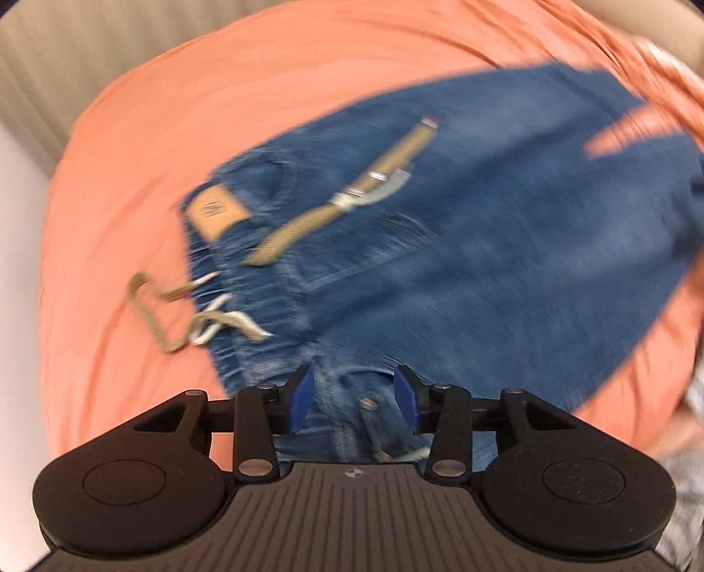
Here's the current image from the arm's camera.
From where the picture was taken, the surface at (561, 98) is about 16 inches away.
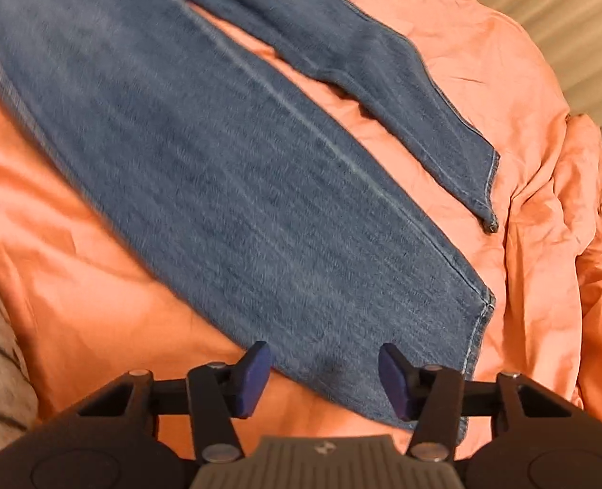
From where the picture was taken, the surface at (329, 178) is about 10 inches away.
